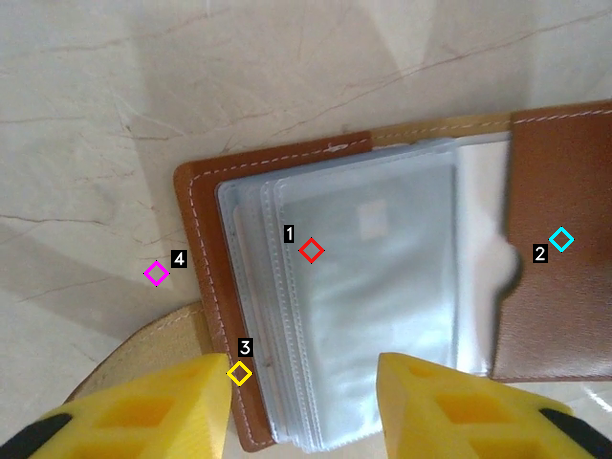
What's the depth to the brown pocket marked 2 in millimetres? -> Depth: 121 millimetres.
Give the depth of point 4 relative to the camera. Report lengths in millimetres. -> Depth: 108 millimetres.
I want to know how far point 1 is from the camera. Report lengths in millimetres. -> Approximately 103 millimetres.
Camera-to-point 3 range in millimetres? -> Roughly 121 millimetres from the viewpoint.
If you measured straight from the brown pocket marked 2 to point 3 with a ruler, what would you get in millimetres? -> approx 113 millimetres
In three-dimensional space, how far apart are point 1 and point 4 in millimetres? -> 46 millimetres
